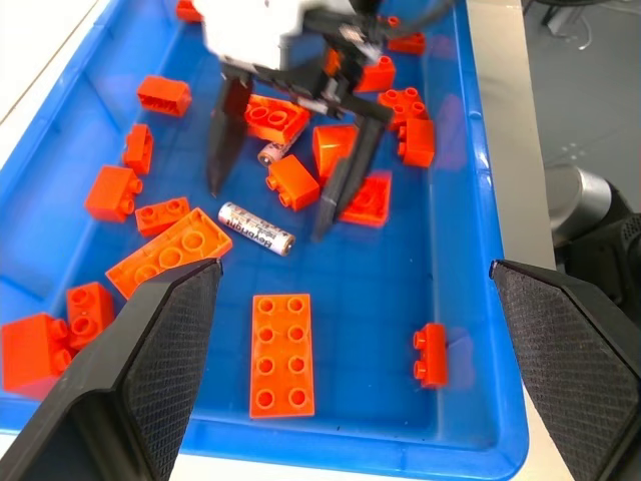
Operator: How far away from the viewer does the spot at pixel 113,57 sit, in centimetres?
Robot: 24.4
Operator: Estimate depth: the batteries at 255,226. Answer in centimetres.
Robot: 22.4
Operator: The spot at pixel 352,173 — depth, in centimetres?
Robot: 21.6
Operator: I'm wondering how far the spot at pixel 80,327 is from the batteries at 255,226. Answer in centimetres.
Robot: 10.0
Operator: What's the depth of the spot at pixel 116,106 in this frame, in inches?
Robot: 9.9
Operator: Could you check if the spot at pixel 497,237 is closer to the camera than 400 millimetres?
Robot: yes
